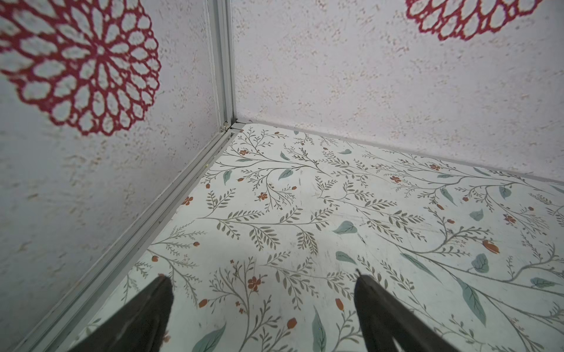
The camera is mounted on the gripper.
<question>Does point (146, 308) appear deeper in the image than point (379, 67)? Reply YES or NO.</question>
<answer>NO</answer>
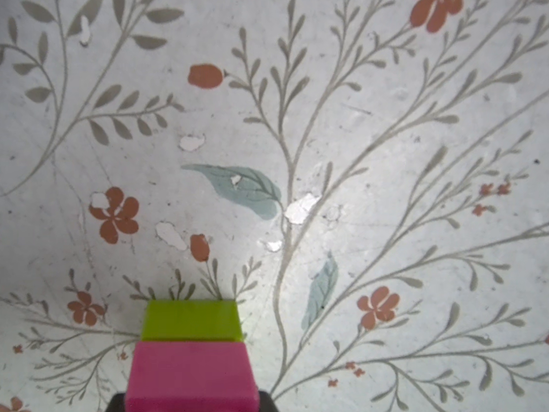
<question>Does point (7, 99) appear deeper in the image than point (525, 21)? Reply YES or NO.</question>
<answer>NO</answer>
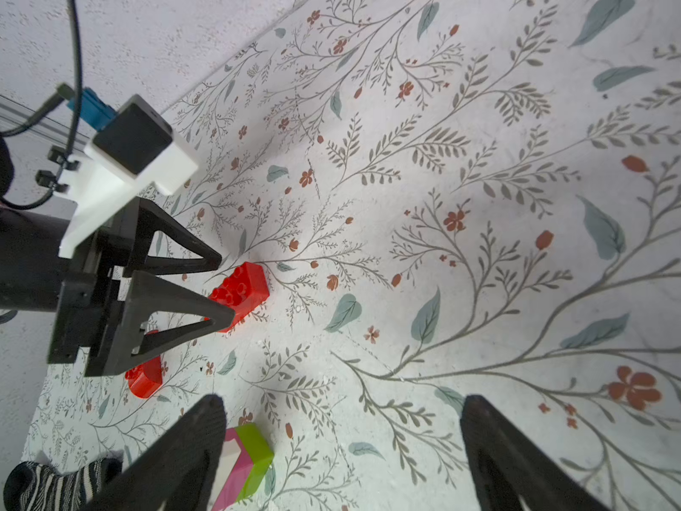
<question>Does point (374, 47) appear deeper in the image than point (355, 452)? Reply YES or NO.</question>
<answer>YES</answer>
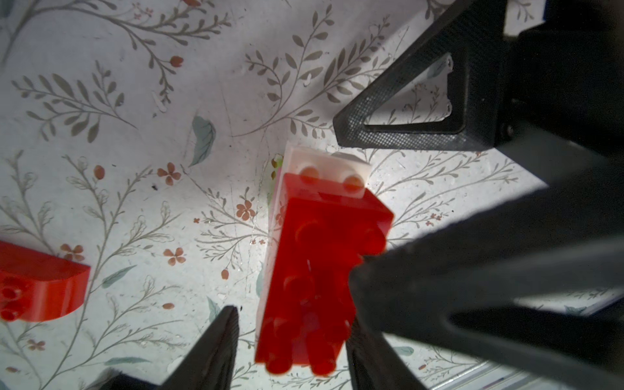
<question>Does point (201, 157) appear deeper in the image than point (251, 277)? Reply YES or NO.</question>
<answer>NO</answer>
